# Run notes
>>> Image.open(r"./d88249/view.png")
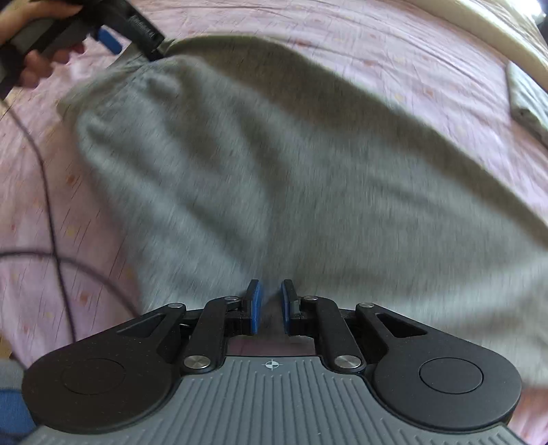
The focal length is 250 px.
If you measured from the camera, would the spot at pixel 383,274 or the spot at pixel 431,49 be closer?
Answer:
the spot at pixel 383,274
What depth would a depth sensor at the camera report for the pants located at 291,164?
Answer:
18.0 cm
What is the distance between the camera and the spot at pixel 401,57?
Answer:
24.4 cm
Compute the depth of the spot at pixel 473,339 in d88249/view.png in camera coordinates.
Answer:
13.6 cm
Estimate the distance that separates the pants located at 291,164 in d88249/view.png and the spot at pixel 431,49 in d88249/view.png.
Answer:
33.8 cm
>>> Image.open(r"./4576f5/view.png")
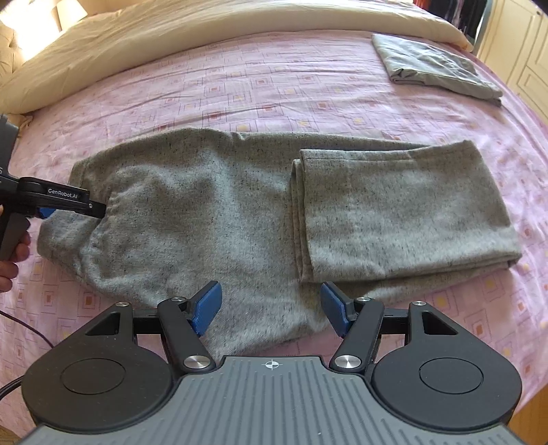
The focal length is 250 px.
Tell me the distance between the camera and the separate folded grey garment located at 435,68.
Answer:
38.2 cm
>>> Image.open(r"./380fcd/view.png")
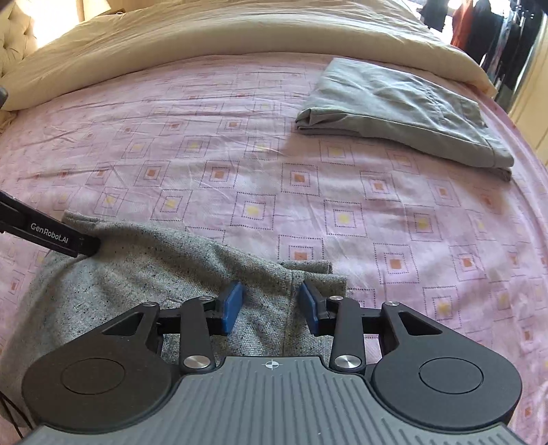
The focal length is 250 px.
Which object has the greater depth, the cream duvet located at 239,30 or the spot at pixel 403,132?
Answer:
the cream duvet located at 239,30
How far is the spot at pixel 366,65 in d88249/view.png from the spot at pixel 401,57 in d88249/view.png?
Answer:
7.3 cm
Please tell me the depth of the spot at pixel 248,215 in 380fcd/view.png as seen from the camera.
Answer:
22.6 cm
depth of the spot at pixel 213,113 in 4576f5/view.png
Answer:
35.7 cm
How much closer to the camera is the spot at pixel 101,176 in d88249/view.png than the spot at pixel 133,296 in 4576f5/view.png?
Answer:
4.0 cm
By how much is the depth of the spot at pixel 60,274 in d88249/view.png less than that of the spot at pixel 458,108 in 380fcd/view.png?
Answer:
15.9 cm
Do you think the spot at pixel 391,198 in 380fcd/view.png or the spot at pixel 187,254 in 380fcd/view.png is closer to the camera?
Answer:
the spot at pixel 187,254 in 380fcd/view.png
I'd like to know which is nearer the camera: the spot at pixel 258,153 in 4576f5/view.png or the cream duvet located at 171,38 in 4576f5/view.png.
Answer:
the spot at pixel 258,153 in 4576f5/view.png
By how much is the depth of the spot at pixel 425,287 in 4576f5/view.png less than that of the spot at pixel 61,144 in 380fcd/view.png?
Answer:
11.6 cm
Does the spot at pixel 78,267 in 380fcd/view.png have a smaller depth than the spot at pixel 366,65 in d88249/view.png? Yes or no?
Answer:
yes
